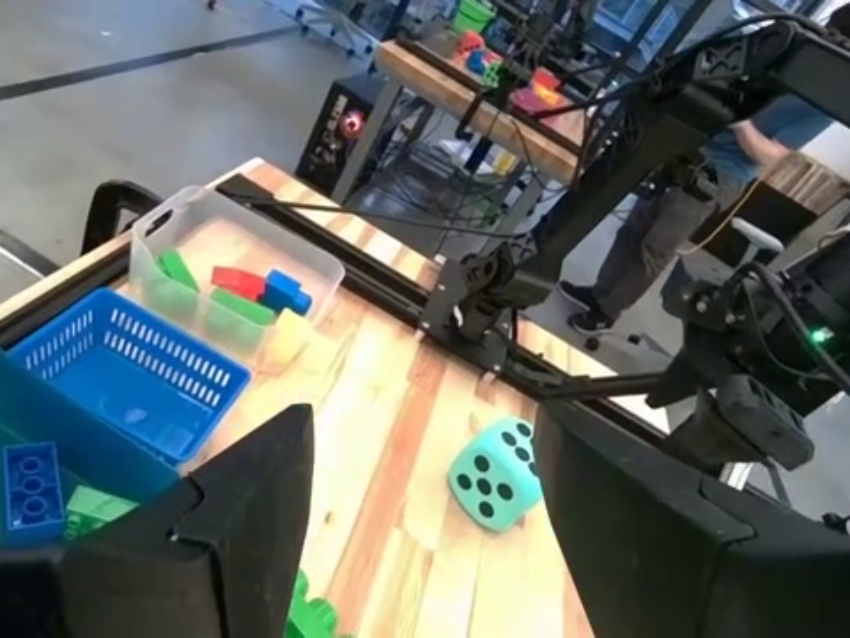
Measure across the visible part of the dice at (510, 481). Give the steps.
Real span ≈ 7.7 cm
Edge pixels: (473, 440), (532, 505)
Span in pixels = √((532 − 473)² + (505 − 440)²) = 88 px
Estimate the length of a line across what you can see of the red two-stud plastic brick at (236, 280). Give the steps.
Real span ≈ 5.5 cm
Edge pixels: (213, 270), (263, 292)
Span in pixels = √((263 − 213)² + (292 − 270)²) = 55 px
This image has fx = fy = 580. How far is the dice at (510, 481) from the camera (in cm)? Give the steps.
Depth = focal length × real span / span in pixels = 580 × 7.7 / 88 = 50.8 cm
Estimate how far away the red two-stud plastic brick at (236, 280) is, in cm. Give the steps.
Depth = focal length × real span / span in pixels = 580 × 5.5 / 55 = 58.0 cm
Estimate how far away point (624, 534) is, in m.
0.08
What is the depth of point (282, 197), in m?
0.83
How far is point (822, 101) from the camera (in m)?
0.40
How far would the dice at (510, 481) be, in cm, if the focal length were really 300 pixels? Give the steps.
Depth = focal length × real span / span in pixels = 300 × 7.7 / 88 = 26.2 cm
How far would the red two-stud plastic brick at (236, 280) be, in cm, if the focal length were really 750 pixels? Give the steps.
Depth = focal length × real span / span in pixels = 750 × 5.5 / 55 = 75.0 cm
